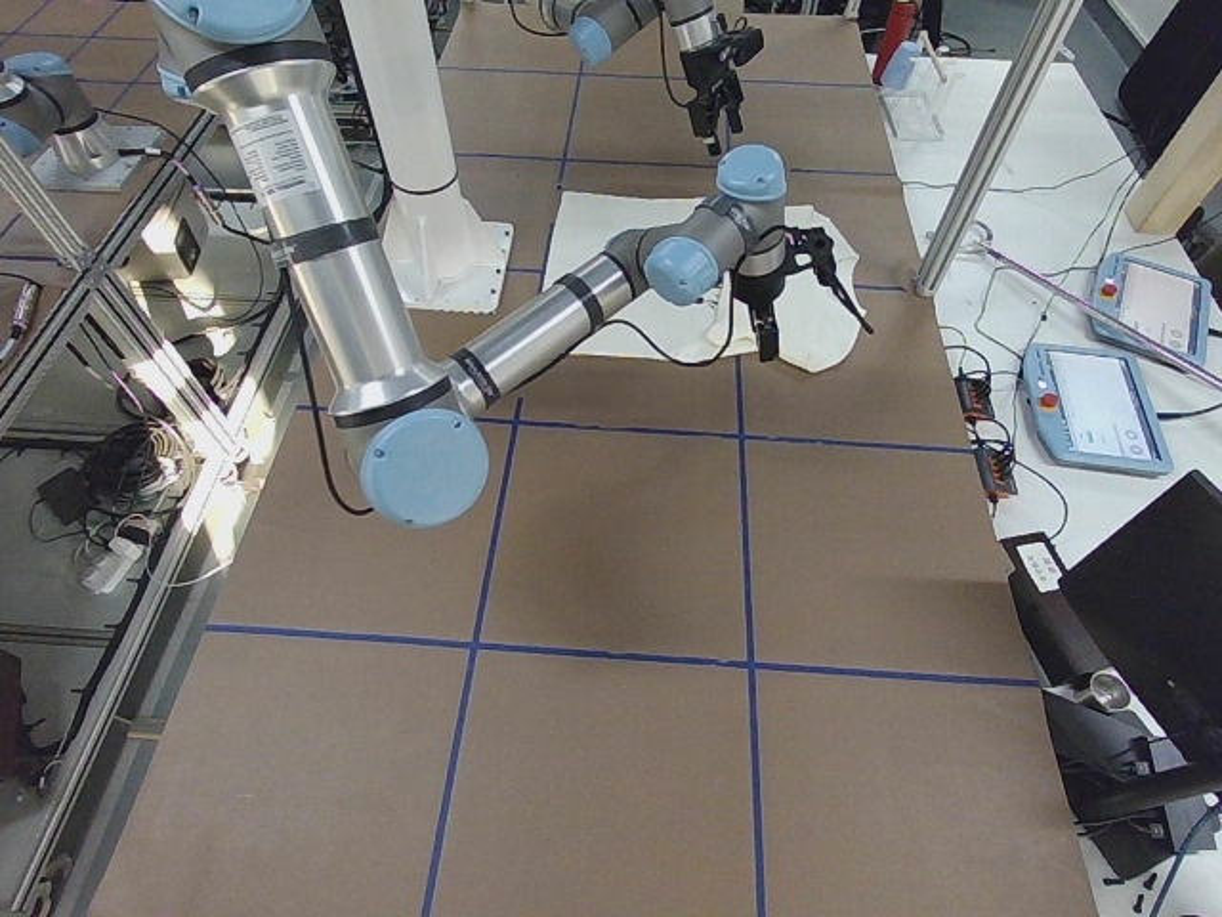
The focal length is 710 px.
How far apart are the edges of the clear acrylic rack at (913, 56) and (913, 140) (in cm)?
21.3
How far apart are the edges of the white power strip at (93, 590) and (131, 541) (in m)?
0.161
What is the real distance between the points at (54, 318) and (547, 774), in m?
1.361
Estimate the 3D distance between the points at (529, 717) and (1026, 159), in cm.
192.0
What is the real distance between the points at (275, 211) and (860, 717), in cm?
92.1
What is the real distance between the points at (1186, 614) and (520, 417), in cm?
97.3
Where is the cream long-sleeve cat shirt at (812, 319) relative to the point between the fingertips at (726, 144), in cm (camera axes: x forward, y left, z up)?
12.6, -19.1, -29.4
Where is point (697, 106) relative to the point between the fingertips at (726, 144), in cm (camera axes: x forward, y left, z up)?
-9.4, 6.3, 2.3
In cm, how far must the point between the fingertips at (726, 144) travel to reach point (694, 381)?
42.9
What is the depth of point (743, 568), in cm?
109.3
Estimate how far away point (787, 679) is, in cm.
99.5
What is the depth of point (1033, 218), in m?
1.761
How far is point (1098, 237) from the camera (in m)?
1.696
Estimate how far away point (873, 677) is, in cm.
99.6
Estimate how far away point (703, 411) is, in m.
1.268
